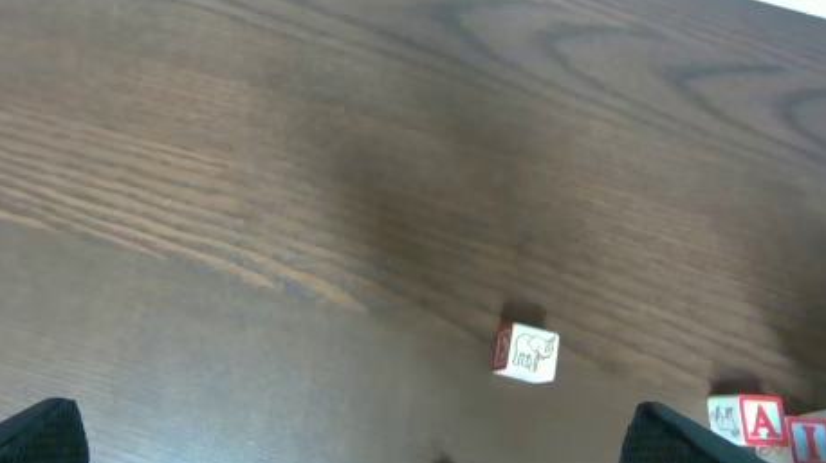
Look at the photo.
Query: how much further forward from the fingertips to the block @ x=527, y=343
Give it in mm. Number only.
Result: 223
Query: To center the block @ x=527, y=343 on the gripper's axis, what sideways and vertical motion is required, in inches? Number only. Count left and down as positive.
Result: (-4.4, 6.1)
